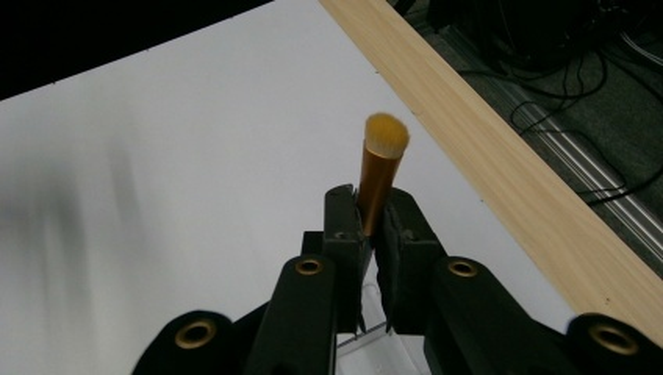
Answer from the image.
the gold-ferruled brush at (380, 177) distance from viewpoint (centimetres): 8.1
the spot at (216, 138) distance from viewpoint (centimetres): 38.4
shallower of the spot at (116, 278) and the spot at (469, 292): spot at (469, 292)
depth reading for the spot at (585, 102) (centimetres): 143.3
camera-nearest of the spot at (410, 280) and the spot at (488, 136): spot at (410, 280)
